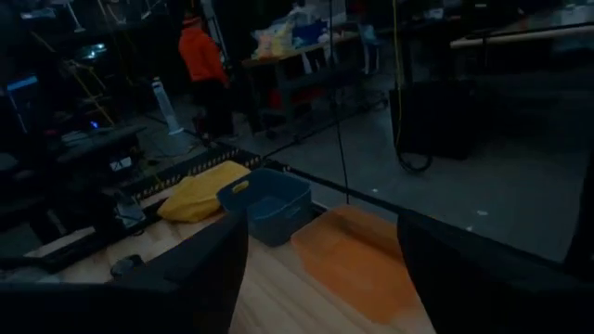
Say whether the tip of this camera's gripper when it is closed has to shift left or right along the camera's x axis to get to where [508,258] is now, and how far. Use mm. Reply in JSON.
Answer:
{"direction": "right", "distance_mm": 37}

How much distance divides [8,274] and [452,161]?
2.735 m

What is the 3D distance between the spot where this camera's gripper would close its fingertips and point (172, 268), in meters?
0.059

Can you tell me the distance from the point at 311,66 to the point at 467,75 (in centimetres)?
158.0

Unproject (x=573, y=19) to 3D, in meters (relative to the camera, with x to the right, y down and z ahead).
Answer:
(1.863, -1.029, 2.051)

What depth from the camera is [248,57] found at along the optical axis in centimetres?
355.6

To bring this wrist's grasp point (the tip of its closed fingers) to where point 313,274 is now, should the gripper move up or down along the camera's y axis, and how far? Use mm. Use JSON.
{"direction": "down", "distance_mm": 154}

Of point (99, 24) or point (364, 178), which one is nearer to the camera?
point (364, 178)

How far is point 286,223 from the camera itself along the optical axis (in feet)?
1.899

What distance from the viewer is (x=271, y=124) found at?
11.996 ft

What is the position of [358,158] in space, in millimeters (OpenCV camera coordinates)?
(589, -116, 3025)

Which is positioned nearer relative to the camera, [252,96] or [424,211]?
[424,211]

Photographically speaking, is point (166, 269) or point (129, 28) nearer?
point (166, 269)

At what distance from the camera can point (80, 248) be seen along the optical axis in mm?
706

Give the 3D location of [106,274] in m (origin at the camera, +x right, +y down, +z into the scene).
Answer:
(-0.406, 0.219, 0.629)

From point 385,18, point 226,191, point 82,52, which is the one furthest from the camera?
point 82,52

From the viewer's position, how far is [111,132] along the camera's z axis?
1268 millimetres

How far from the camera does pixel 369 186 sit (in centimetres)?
250.2

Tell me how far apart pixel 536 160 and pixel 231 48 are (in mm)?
3163

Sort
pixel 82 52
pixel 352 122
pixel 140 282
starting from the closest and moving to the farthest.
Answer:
pixel 140 282
pixel 352 122
pixel 82 52

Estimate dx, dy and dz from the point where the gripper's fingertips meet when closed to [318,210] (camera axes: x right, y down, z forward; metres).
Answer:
(0.030, 0.067, 0.534)

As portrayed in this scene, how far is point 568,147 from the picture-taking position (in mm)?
2332

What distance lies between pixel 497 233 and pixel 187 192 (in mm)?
1742

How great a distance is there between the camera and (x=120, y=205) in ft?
2.646

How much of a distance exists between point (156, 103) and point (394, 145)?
406.0 centimetres

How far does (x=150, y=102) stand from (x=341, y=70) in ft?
11.082

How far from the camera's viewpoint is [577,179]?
198.8 cm
